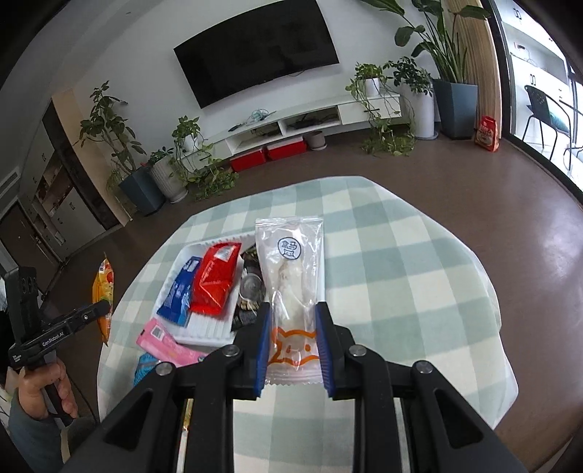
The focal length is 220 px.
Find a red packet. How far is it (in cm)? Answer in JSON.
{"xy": [215, 280], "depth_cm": 29.3}
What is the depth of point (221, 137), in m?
1.740
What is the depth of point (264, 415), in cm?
18.1
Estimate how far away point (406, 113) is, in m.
1.437
